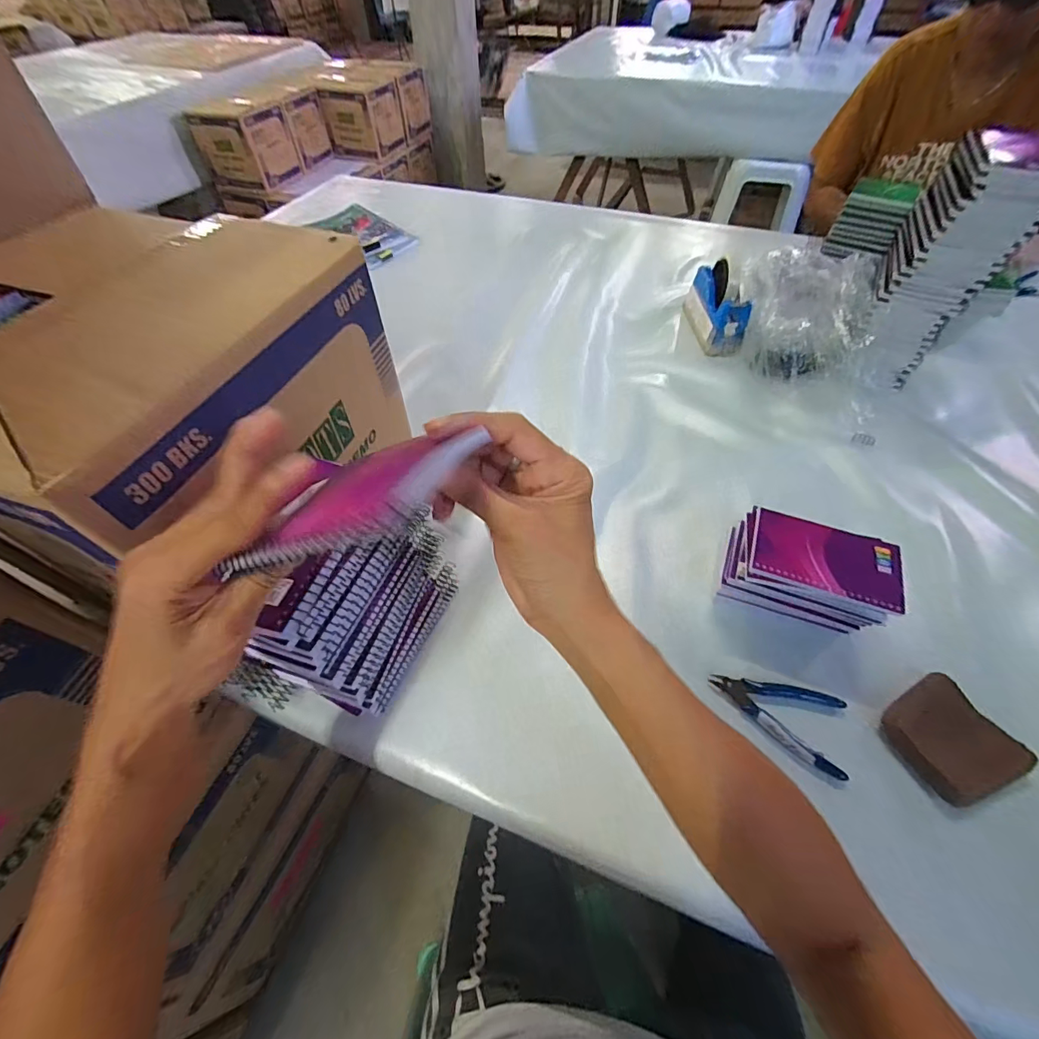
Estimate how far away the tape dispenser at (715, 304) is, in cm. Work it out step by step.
Edges: (698, 268), (738, 349)
True size across the line of sight ≈ 15.6 cm
Apparent size = √((738 − 698)² + (349 − 268)²) = 90 px
Focal length ≈ 450 px
Distance from the camera = focal length × true size ÷ apparent size = 450 × 15.6 ÷ 90 = 78.0 cm
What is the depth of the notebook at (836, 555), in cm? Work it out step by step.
Edges: (748, 540), (903, 581)
True size across the line of sight ≈ 15.7 cm
Apparent size = √((903 − 748)² + (581 − 540)²) = 160 px
Distance from the camera = focal length × true size ÷ apparent size = 450 × 15.7 ÷ 160 = 44.2 cm
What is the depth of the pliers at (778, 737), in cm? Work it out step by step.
Edges: (716, 675), (839, 784)
True size across the line of sight ≈ 15.5 cm
Apparent size = √((839 − 716)² + (784 − 675)²) = 164 px
Distance from the camera = focal length × true size ÷ apparent size = 450 × 15.5 ÷ 164 = 42.5 cm
